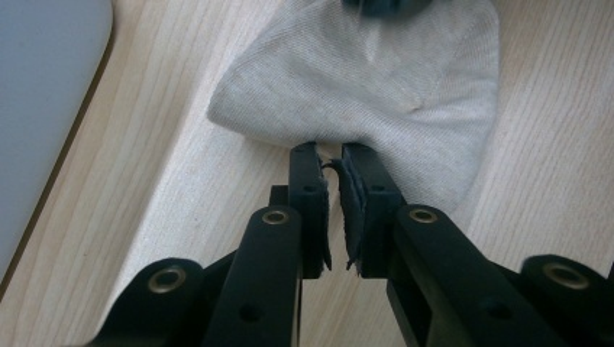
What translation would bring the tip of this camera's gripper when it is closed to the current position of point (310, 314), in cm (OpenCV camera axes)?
(-0.8, 4.8, 1.0)

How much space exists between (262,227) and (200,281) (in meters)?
0.017

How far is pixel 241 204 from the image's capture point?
13.0 cm

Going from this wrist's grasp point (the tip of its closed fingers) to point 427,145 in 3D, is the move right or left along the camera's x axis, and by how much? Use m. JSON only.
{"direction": "right", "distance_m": 0.027}

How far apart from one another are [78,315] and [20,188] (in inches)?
2.26

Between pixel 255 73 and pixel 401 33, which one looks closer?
pixel 255 73

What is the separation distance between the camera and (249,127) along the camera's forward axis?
9.9cm

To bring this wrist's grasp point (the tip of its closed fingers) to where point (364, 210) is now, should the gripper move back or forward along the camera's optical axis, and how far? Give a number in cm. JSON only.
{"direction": "back", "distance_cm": 3.5}

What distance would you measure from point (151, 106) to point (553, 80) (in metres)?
0.168

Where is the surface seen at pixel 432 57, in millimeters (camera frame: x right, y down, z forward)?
(45, -43, 114)

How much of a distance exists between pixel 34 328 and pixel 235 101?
13.4cm

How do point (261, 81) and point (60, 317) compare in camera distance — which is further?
point (60, 317)

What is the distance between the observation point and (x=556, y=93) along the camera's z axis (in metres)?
0.124

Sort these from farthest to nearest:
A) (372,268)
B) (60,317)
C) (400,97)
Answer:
(60,317)
(400,97)
(372,268)

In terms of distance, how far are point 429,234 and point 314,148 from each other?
0.148 feet

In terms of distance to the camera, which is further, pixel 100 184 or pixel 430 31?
pixel 100 184

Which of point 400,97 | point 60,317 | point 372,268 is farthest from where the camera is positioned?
point 60,317

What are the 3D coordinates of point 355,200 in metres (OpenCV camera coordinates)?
(0.013, 0.007, 0.085)

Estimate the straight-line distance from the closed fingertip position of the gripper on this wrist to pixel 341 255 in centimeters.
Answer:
2.8

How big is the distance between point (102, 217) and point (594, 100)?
207 millimetres

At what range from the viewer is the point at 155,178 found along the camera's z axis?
0.135 m

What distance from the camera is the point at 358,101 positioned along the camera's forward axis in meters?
0.097

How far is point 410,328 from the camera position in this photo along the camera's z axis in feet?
0.217

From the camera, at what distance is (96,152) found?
5.45 inches

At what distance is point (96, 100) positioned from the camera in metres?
0.141

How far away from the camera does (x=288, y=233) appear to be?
0.224 feet

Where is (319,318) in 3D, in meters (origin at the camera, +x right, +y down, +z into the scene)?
(0.005, 0.057, 0.123)
